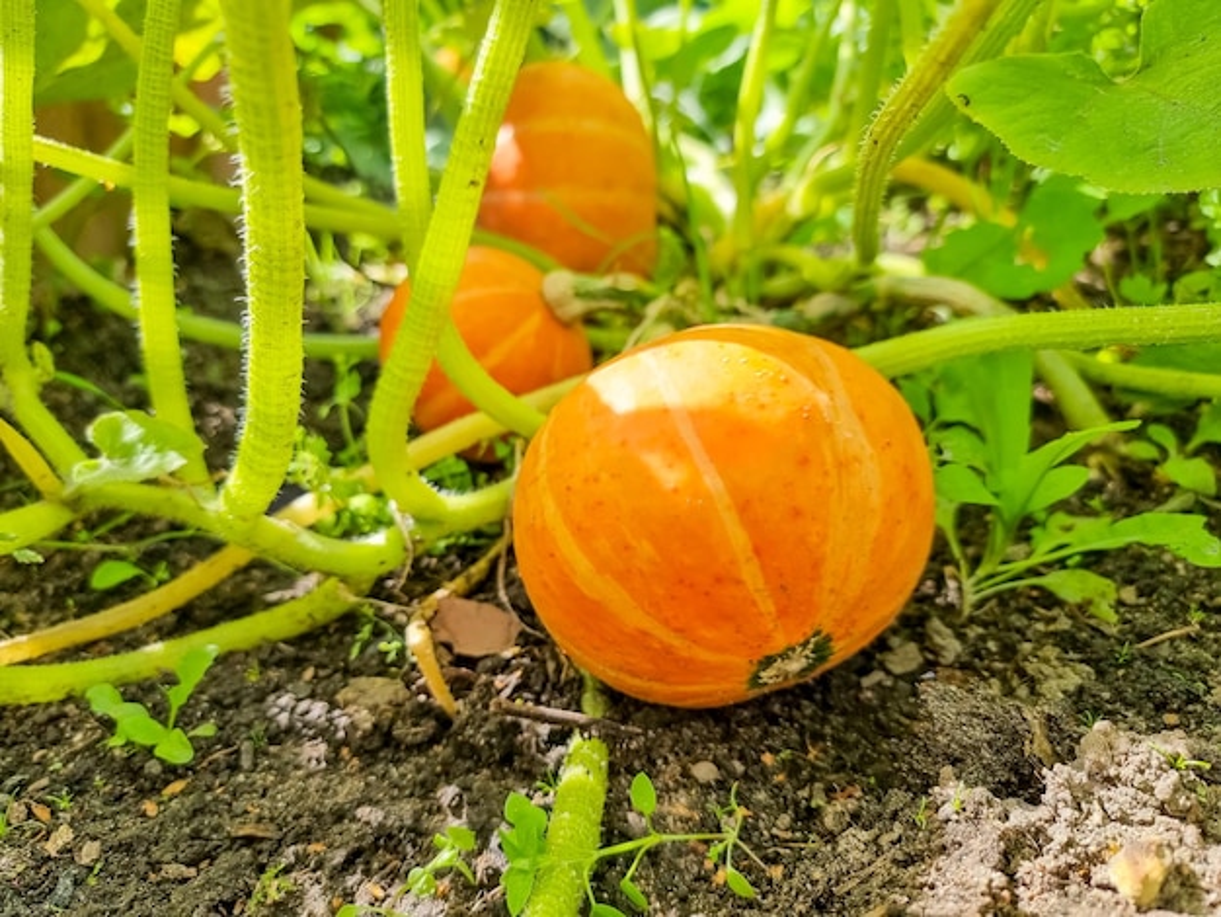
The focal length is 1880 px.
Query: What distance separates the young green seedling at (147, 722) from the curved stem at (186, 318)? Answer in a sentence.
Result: The curved stem at (186, 318) lies at a distance from the young green seedling at (147, 722) of about 267 mm.
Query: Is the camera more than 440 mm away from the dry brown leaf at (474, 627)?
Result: yep
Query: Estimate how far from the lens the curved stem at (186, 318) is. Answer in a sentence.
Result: Measured from the camera, the curved stem at (186, 318) is 980 mm away.
